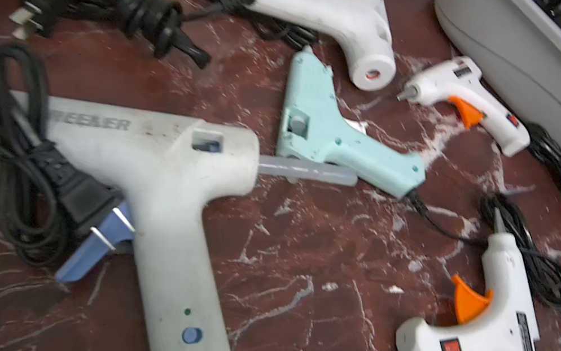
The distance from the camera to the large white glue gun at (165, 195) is 202 mm.
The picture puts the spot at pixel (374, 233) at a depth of 278 mm.
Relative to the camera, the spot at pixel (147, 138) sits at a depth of 202 mm.
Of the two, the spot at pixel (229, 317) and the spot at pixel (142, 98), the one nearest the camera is the spot at pixel (229, 317).
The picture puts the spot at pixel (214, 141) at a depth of 225 mm.
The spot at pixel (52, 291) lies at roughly 195 mm from the camera.
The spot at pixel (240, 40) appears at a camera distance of 318 mm.
